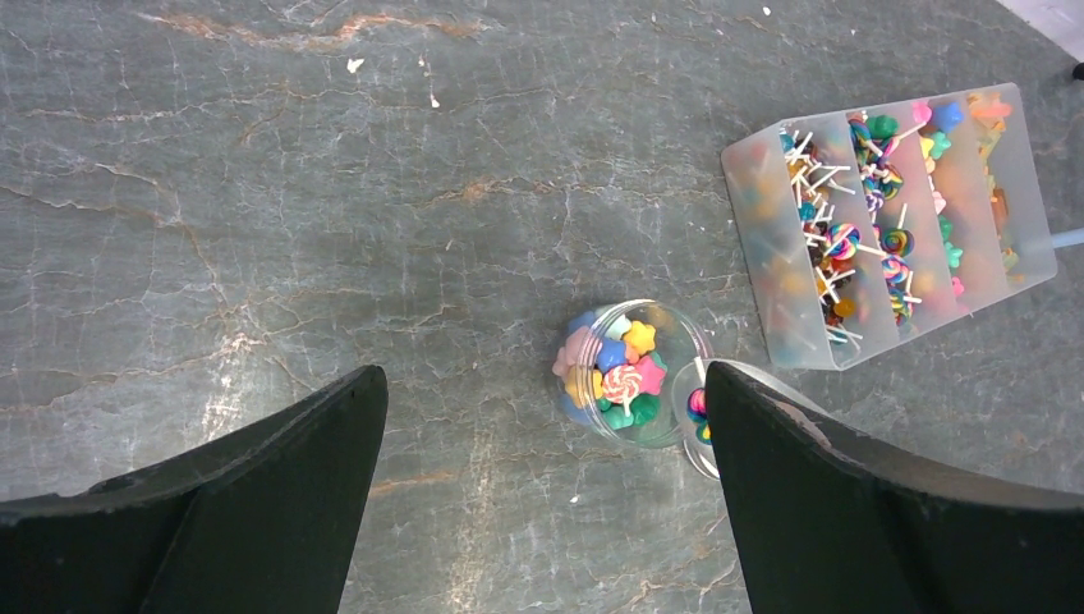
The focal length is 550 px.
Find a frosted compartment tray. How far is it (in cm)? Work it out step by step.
Pixel: (774, 243)
Opposite edges: (871, 107), (926, 332)
Apparent span = √((926 - 871)² + (332 - 107)²) = 232 px
Actual span ≈ 17.3 cm
Distance = focal length × actual span / apparent span = 550 × 17.3 / 232 = 41.0 cm
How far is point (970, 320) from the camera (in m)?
0.516
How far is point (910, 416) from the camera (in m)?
0.474
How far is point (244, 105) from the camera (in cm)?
28.7
